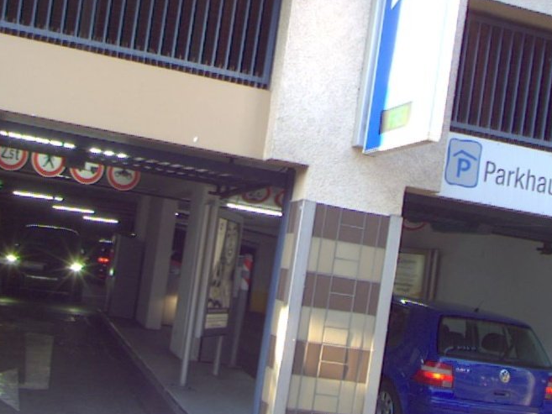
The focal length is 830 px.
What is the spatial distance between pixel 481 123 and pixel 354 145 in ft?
4.20

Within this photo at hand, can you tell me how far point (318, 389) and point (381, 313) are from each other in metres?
0.74

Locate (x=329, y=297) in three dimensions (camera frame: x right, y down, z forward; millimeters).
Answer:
(399, 660, 6226)

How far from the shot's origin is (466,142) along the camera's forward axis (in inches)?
268

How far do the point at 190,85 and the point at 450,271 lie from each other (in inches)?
287

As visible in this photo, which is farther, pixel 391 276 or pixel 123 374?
pixel 123 374

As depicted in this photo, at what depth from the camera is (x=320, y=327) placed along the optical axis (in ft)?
20.3

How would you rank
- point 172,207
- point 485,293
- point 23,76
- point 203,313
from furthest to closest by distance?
point 172,207 > point 485,293 > point 203,313 > point 23,76

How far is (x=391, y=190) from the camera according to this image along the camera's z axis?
639cm

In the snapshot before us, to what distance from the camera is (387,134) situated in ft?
18.8

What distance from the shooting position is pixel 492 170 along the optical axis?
6.86 meters

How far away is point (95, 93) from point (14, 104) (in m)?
0.57

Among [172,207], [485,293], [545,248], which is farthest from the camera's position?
[172,207]

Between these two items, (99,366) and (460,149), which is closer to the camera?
(460,149)

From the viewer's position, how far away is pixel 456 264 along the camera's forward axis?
40.5 feet

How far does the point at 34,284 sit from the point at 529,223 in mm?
13586

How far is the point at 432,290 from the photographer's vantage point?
12562mm

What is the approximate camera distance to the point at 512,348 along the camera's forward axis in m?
8.01

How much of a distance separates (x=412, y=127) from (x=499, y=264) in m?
6.32

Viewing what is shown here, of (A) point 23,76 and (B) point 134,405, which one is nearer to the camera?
(A) point 23,76

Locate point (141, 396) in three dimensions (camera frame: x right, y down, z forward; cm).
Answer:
(-141, 191, 846)

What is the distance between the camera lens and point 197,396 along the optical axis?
27.5ft

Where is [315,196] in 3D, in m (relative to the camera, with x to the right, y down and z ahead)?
(0.29, -0.07, 6.23)
